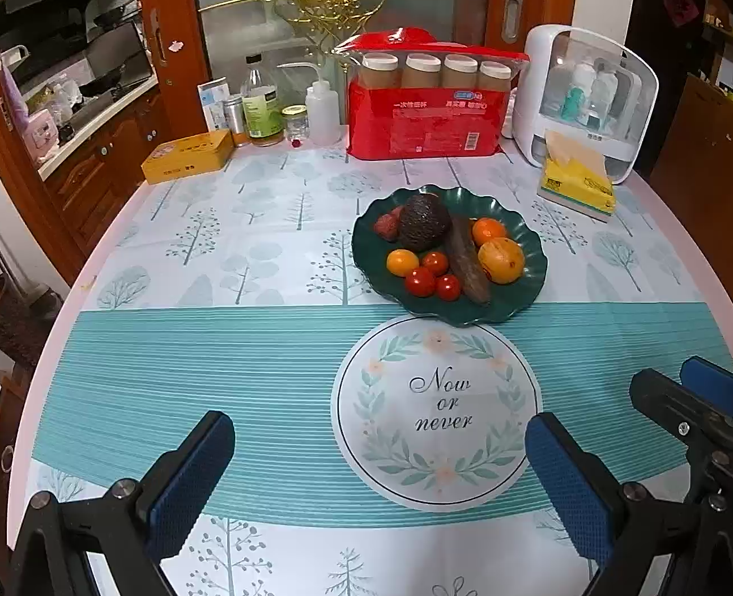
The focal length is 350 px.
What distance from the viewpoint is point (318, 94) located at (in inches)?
21.89

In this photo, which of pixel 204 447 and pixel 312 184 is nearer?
pixel 204 447

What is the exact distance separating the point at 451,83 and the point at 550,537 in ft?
1.992

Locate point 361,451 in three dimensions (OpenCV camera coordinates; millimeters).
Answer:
(-5, 130, 278)

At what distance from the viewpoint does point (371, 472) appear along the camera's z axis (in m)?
0.266

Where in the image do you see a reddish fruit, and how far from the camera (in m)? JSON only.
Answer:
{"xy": [387, 227], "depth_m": 0.412}

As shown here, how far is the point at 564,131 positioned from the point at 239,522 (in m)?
0.706

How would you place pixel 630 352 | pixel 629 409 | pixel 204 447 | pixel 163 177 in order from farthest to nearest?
pixel 163 177, pixel 630 352, pixel 629 409, pixel 204 447

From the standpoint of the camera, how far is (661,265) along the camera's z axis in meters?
0.419

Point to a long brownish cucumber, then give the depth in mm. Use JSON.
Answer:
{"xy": [470, 268], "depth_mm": 363}

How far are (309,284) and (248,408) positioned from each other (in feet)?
0.518

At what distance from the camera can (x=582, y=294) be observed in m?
0.381

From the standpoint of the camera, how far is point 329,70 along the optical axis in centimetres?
64.0

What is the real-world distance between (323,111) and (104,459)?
24.84 inches

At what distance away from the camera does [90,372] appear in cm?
32.3

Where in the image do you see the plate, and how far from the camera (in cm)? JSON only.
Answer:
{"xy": [531, 273], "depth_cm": 38.0}

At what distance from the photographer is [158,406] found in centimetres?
30.1

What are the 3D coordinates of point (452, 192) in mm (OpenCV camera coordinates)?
(122, -152, 473)

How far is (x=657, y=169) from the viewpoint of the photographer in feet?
4.649

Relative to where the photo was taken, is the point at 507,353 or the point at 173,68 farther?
the point at 173,68

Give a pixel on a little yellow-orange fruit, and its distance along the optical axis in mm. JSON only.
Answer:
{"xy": [402, 262], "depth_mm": 380}
